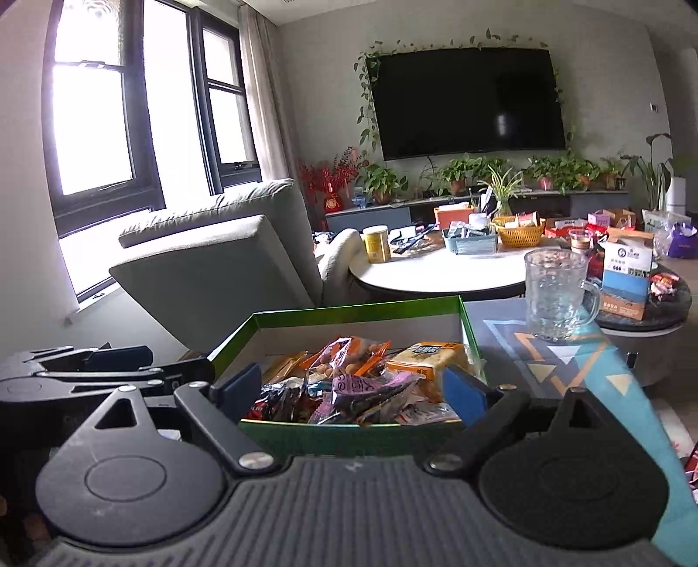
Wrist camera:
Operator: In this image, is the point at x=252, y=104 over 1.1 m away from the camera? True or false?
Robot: True
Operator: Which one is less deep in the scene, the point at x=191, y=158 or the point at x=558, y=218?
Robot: point at x=191, y=158
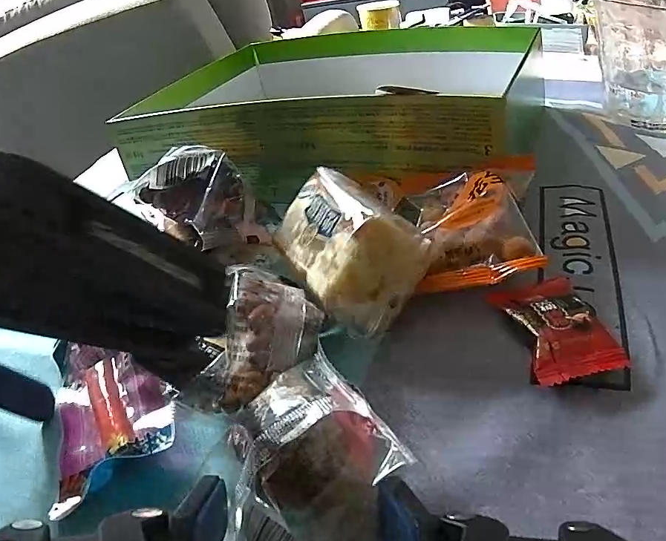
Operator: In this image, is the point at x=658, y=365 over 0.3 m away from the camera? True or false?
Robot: False
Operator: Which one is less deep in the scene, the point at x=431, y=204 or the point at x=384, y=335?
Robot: point at x=384, y=335
